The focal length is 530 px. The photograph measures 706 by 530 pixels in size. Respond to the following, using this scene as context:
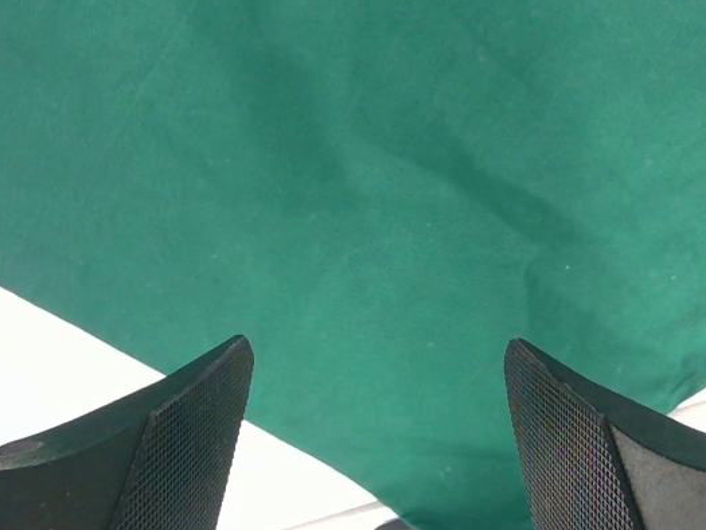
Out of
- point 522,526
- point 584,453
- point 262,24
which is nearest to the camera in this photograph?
point 584,453

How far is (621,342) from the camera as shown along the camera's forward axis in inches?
9.90

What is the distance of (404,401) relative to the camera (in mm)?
274

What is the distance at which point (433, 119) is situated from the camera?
208mm

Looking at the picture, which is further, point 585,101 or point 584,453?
point 585,101

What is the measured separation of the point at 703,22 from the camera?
18.7 centimetres

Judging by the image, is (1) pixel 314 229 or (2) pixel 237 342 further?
(1) pixel 314 229

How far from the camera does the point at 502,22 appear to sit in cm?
19.0

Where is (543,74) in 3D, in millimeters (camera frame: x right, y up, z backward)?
(73, 73, -198)

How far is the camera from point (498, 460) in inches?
11.46

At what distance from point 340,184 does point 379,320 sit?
70mm

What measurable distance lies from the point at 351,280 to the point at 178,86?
107 millimetres

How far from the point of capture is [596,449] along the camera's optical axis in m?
0.08

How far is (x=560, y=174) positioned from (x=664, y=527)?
17.5 cm

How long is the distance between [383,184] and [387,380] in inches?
4.09

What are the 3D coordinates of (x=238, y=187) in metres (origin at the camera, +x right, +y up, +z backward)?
(-0.048, 0.032, -0.224)

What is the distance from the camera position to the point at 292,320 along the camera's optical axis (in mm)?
253

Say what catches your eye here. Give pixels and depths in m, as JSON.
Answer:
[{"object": "flat dark green cloth", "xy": [373, 155], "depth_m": 0.216}]
